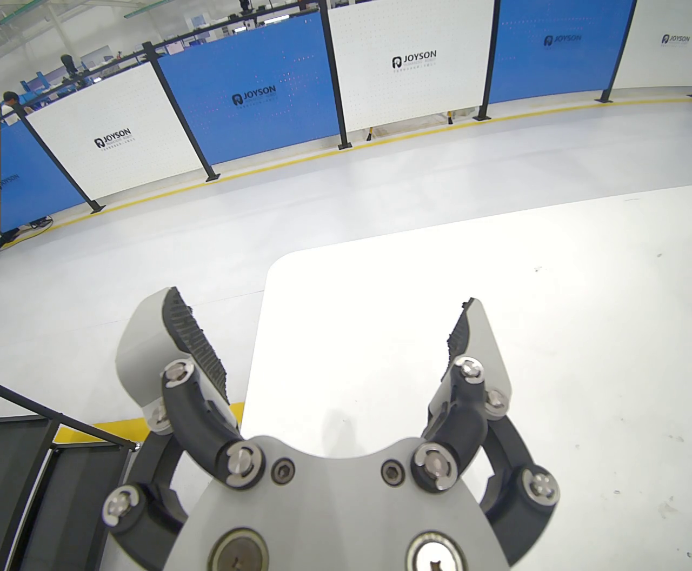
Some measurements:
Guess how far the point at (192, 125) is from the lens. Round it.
About 218cm.
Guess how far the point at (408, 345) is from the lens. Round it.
About 30cm.
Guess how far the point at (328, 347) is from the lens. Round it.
About 31cm.
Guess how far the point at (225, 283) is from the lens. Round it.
About 148cm.
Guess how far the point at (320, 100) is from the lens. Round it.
About 217cm.
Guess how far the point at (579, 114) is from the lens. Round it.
About 214cm.
